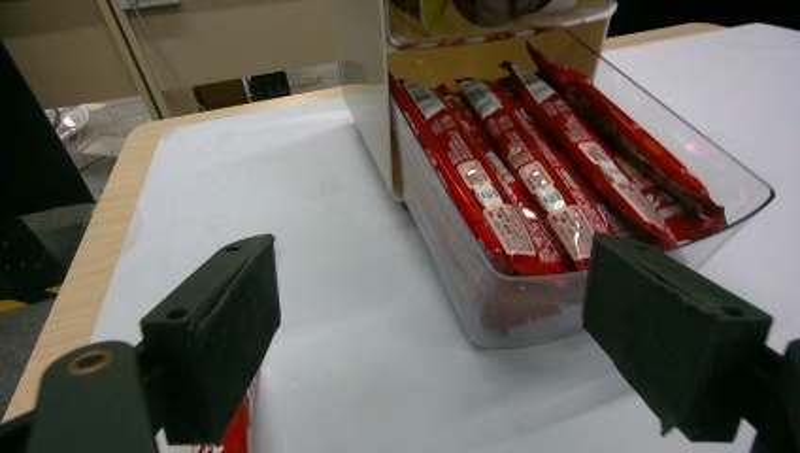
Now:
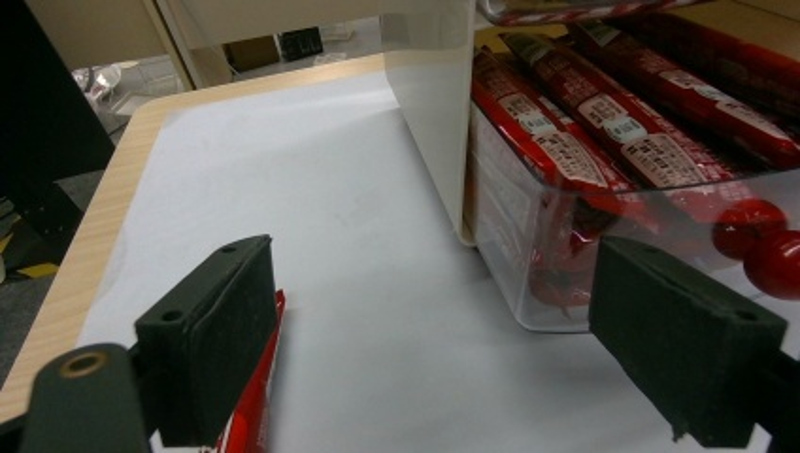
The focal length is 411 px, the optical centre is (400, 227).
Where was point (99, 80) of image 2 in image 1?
[65, 121]
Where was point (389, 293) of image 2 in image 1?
[345, 238]
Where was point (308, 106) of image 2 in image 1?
[282, 123]
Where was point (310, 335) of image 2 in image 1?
[288, 264]
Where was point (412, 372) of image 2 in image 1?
[360, 280]
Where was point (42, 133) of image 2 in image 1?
[12, 168]
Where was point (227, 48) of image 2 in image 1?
[197, 91]
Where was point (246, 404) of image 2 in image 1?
hidden
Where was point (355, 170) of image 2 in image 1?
[320, 165]
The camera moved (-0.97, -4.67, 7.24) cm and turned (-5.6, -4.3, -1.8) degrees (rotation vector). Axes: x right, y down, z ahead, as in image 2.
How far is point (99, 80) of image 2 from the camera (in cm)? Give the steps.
In image 1: (65, 121)
Lens distortion: small
Corrected for the turn = (65, 121) rotated by (5.6, 4.3, 1.8) degrees = (108, 74)
Parallax in x = 108 - 99 = 9 px, too small to triangulate
Depth: about 182.9 cm
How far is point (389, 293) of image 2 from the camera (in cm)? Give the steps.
In image 1: (345, 238)
Lens distortion: small
Corrected for the turn = (345, 238) rotated by (5.6, 4.3, 1.8) degrees = (376, 197)
Parallax in y = 197 - 293 = -96 px
Pixels from centre = 197 - 227 = -30 px
Depth = (focal length * move down - pixels from centre * move ahead) / parallax = (411 * (-4.67) - (-30) * 7.24) / (-96) = (-1919.37 - (-217.2)) / (-96) = -1702.17 / (-96) = 17.7 cm
